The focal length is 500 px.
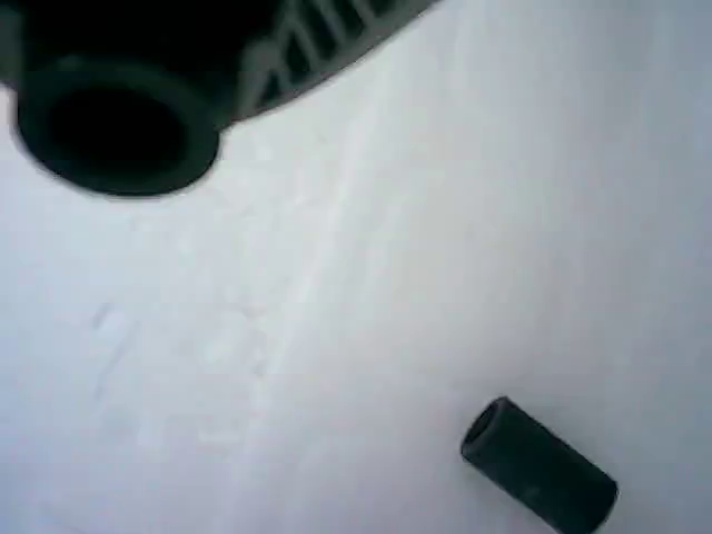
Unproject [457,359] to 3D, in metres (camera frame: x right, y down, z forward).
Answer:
(0.060, 0.056, 0.280)

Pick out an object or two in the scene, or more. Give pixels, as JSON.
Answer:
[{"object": "black tube", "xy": [111, 128]}]

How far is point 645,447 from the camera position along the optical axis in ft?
0.93

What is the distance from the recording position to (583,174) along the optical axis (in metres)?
0.28

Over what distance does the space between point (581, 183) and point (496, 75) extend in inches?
2.96

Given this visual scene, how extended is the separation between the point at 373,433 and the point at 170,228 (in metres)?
0.15

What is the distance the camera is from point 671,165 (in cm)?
27.9

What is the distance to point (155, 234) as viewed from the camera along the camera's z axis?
266 millimetres

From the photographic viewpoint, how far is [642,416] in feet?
0.93

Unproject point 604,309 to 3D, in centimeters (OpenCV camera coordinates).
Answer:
(14.1, 2.8, 28.1)

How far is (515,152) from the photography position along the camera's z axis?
0.28m

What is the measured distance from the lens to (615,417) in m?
0.28

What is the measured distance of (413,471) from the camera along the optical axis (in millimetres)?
279

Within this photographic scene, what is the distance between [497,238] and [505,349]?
0.06 meters

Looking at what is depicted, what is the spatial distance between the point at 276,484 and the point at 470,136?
21.6 centimetres
